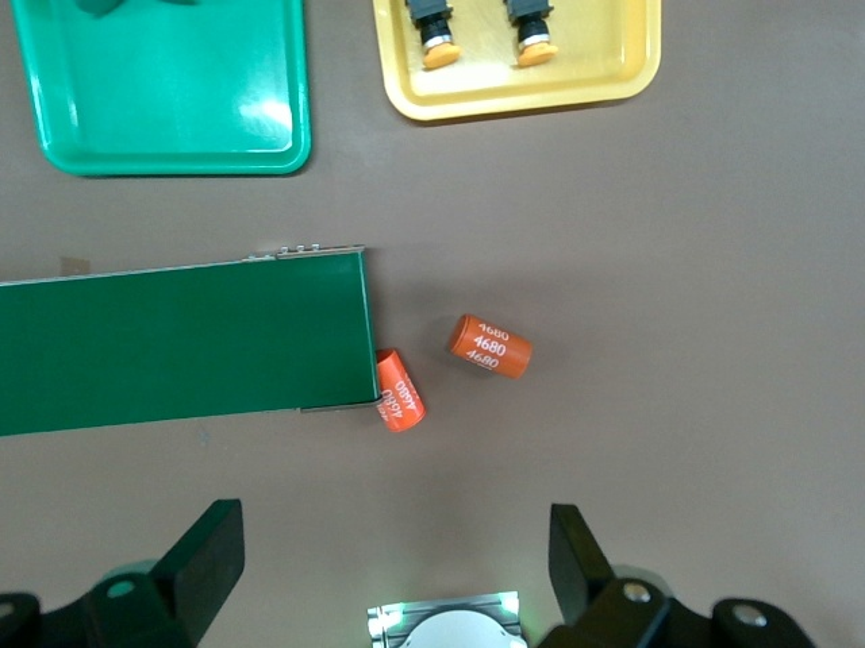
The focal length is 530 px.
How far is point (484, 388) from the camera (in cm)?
60.7
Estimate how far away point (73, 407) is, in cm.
50.8
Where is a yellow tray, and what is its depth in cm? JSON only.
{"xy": [608, 39], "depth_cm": 51.5}
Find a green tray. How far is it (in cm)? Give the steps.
Position in the image: (191, 87)
Edges: (30, 87), (306, 87)
Span in pixels = 306 - 30 = 276 px
True span ≈ 25.1 cm
Depth = focal length × true span / span in pixels = 530 × 25.1 / 276 = 48.2 cm
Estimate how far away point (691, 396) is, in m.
0.622
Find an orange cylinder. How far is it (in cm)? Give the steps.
Position in the image: (481, 343)
Edges: (454, 331), (527, 363)
Span in pixels = √((527 - 454)² + (363 - 331)²) = 80 px
True span ≈ 8.6 cm
Depth = focal length × true span / span in pixels = 530 × 8.6 / 80 = 57.0 cm
